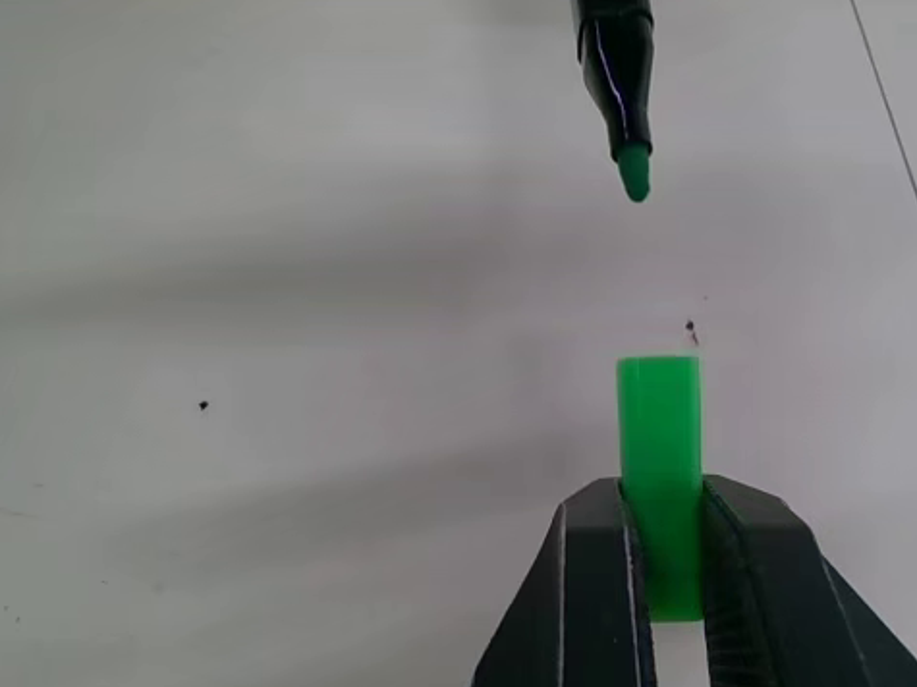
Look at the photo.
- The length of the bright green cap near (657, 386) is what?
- approx. 0.032 m
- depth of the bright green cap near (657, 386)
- approx. 0.093 m
